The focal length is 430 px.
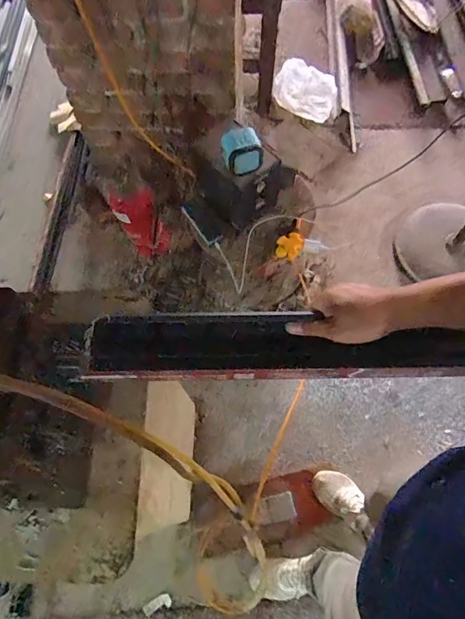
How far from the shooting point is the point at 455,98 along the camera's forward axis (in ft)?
7.214

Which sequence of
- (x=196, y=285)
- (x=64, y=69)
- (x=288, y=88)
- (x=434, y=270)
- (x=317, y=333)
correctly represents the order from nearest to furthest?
(x=317, y=333) < (x=64, y=69) < (x=196, y=285) < (x=434, y=270) < (x=288, y=88)

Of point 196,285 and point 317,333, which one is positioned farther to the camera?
point 196,285

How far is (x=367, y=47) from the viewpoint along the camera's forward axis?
227.6 cm

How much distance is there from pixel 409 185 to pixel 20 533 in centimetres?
205.0

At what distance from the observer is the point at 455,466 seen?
0.520 m

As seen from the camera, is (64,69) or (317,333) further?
(64,69)

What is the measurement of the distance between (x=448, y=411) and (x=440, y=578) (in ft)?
3.797

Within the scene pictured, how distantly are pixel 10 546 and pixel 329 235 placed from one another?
151.5 cm

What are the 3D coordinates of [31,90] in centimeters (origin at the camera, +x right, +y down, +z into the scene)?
(-95.8, -104.3, 208.6)

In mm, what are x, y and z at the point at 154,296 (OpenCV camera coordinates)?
(-295, -48, 1636)

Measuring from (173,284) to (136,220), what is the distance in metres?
0.269

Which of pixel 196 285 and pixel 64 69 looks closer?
pixel 64 69

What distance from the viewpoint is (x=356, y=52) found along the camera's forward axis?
7.428 feet

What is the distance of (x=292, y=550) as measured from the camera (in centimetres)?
130.4

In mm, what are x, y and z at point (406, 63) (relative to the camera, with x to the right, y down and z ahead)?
(899, -1271, 2253)

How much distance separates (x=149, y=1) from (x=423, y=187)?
1520 mm

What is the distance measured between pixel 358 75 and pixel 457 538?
229.2cm

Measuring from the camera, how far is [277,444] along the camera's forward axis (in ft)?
4.812

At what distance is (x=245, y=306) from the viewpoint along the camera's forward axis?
1612mm

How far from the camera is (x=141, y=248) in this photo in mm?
1707

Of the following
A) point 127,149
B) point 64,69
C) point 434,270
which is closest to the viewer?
point 64,69

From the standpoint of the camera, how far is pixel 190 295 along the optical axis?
1.611m
